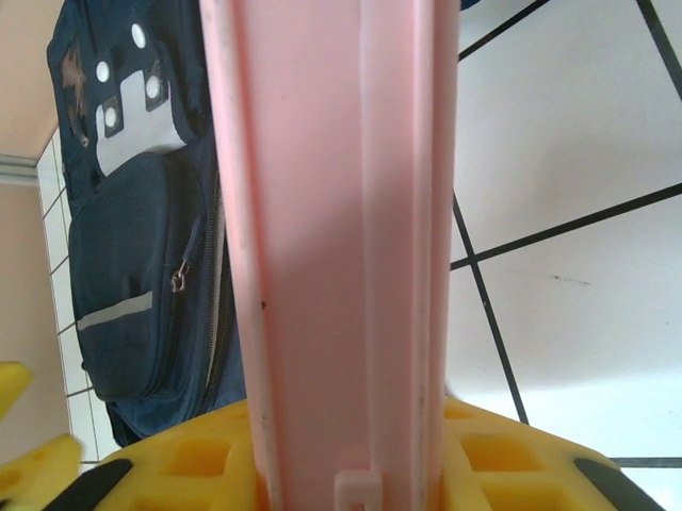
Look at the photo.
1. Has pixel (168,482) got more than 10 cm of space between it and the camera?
nope
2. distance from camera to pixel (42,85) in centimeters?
59.8
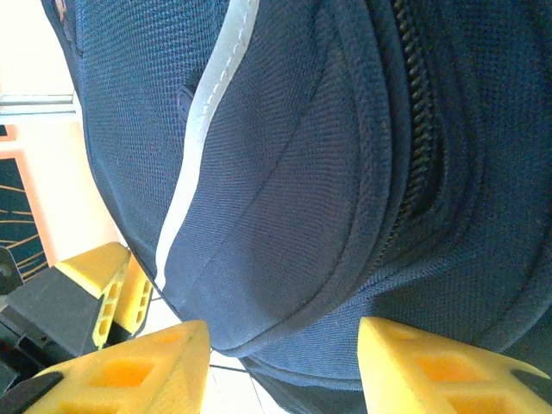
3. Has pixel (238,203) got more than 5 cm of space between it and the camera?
yep
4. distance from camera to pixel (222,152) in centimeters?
10.3
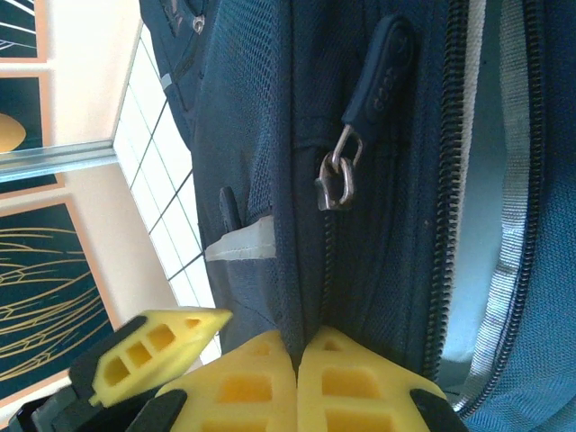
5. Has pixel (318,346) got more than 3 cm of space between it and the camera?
yep
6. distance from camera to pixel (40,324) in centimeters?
63.2
